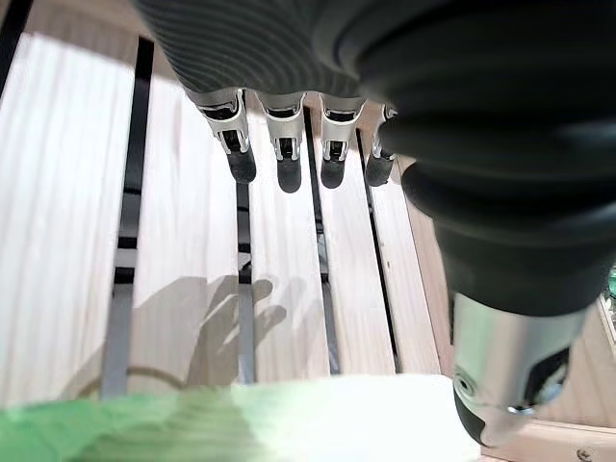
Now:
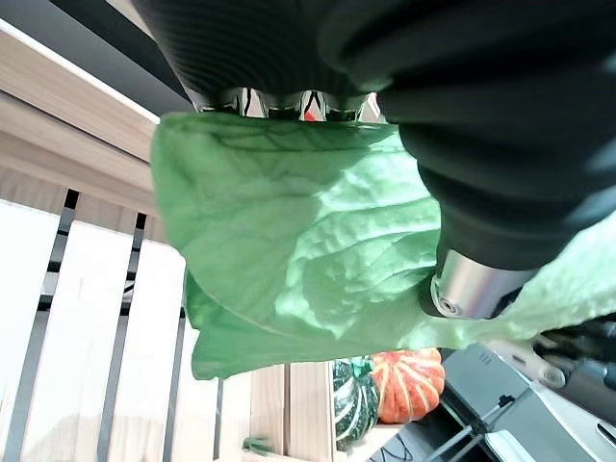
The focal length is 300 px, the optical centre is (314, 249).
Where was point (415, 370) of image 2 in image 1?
out of view
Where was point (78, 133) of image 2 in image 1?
out of view
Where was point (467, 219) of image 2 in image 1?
on the gripper
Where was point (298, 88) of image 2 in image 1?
on the gripper
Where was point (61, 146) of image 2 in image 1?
out of view
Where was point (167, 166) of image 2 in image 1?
out of view
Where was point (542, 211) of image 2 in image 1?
on the gripper
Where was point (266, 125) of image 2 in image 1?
moved
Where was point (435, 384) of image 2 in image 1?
out of view
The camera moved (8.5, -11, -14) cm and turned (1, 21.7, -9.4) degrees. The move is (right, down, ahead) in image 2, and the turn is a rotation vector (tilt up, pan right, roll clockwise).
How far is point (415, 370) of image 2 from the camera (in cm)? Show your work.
Same point in image 1: out of view, so can't triangulate
Depth: about 63.6 cm
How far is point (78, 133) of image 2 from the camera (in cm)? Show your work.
Same point in image 1: out of view, so can't triangulate
Depth: about 28.4 cm
